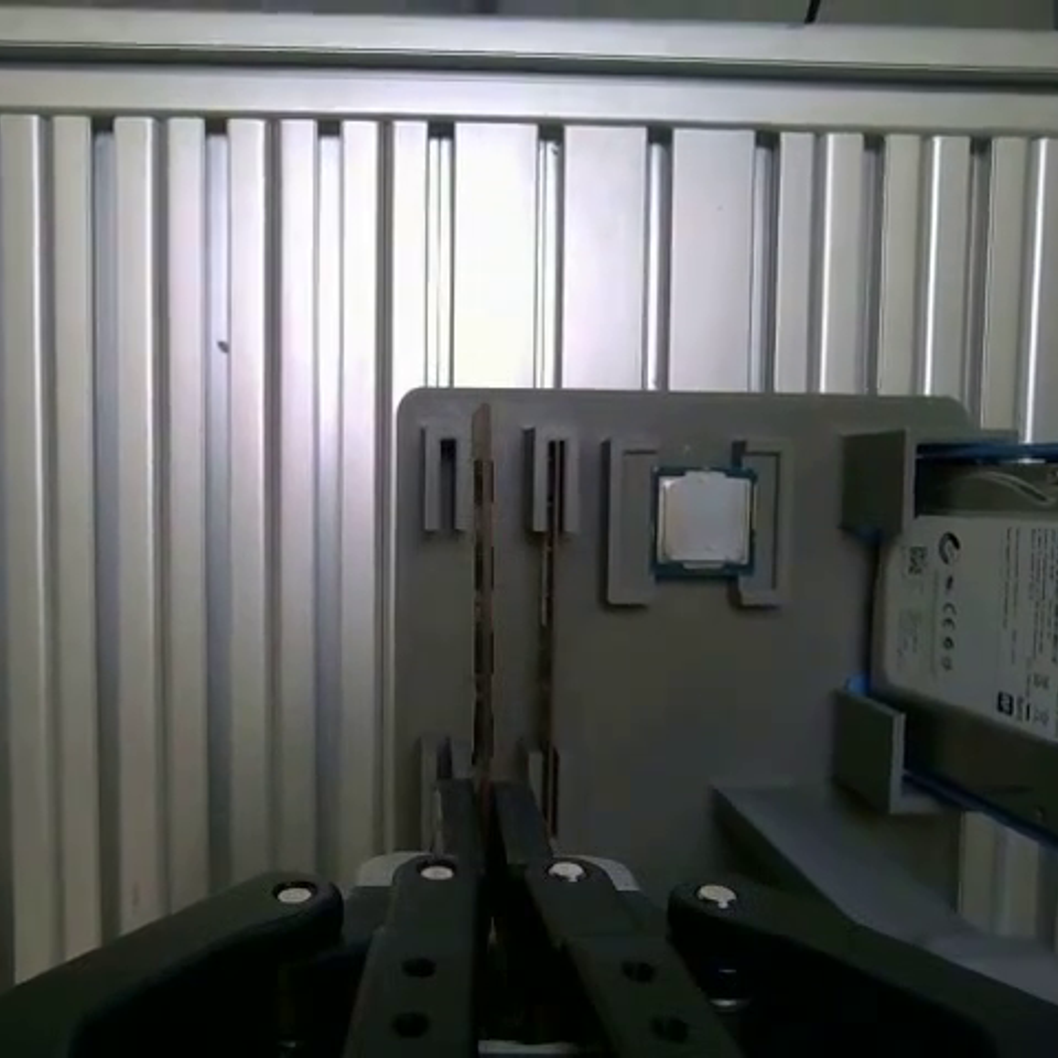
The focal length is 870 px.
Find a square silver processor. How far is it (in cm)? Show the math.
Location: (706, 505)
Edge pixels: (705, 470), (705, 567)
Apparent size = 567 - 470 = 97 px
True size ~ 3.3 cm
Depth = focal length * true size / apparent size = 870 * 3.3 / 97 = 29.6 cm
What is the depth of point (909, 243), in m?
0.314
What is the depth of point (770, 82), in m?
0.311
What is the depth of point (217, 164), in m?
0.307
